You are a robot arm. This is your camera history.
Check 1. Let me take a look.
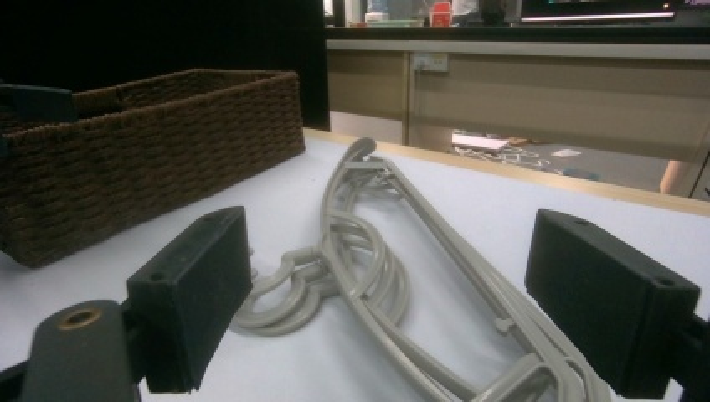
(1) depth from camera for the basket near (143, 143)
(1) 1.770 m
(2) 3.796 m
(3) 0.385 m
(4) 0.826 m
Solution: 3
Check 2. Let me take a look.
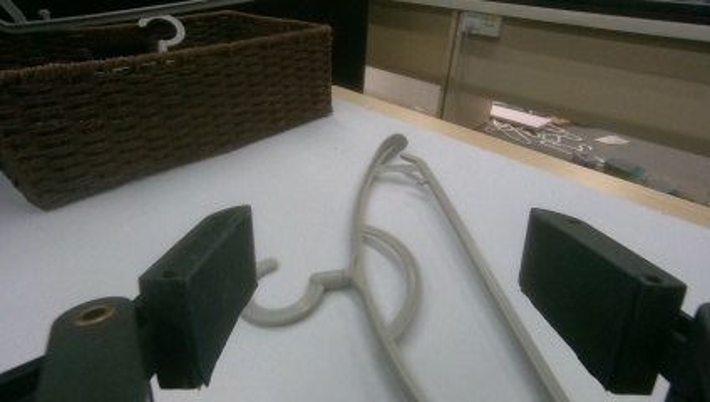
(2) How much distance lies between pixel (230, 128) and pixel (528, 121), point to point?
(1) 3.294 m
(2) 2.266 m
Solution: 2
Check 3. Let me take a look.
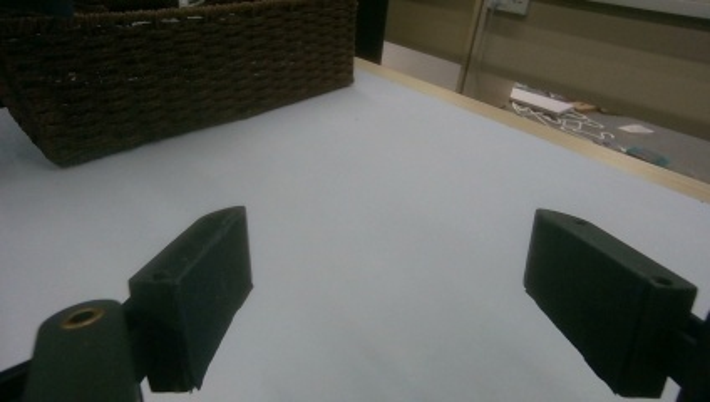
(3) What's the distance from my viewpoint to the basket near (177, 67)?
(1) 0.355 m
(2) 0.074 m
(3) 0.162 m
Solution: 1
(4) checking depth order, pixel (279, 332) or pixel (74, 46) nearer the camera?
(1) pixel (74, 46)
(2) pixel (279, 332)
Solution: 2
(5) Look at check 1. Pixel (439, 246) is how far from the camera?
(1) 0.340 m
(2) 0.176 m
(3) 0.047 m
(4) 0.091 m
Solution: 1
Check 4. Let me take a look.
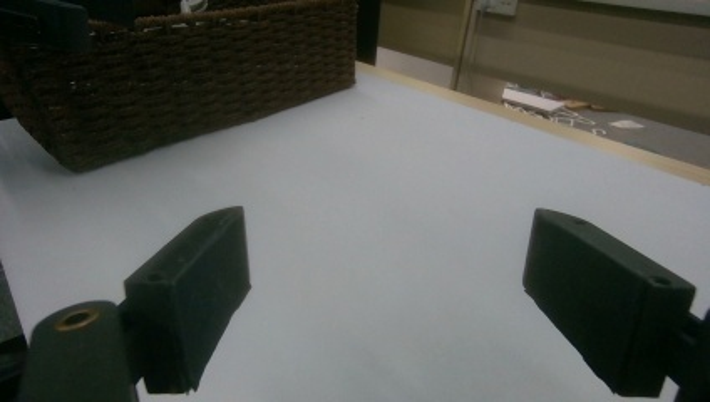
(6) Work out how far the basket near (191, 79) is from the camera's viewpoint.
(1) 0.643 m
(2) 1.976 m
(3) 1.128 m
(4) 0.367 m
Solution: 4
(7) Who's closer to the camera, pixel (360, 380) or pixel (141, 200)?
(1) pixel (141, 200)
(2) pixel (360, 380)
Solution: 2
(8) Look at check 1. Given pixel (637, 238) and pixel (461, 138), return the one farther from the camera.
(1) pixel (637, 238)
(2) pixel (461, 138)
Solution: 2
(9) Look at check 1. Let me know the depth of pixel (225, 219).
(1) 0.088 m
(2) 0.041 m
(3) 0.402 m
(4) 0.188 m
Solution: 1
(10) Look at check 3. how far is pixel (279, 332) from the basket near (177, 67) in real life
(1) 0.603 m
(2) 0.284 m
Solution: 2
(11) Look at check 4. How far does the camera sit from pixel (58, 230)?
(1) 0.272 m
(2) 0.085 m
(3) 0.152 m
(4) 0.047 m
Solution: 1
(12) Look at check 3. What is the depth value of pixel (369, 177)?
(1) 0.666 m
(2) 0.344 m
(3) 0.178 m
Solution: 2
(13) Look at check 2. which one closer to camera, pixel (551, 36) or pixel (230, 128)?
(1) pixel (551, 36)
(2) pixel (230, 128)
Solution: 2
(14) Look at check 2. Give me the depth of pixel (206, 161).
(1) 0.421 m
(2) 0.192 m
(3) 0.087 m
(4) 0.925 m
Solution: 1
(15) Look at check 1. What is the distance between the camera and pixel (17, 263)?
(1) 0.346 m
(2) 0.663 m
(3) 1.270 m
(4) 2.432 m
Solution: 1
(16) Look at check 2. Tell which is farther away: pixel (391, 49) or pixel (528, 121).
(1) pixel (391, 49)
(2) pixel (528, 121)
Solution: 2
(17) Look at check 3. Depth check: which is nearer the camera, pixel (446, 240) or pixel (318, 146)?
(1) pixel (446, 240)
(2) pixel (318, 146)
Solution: 1
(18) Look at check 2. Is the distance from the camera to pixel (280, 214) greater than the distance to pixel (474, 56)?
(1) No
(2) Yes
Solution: 1
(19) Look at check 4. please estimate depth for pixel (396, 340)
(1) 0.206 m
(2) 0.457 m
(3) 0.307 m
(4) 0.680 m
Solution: 1
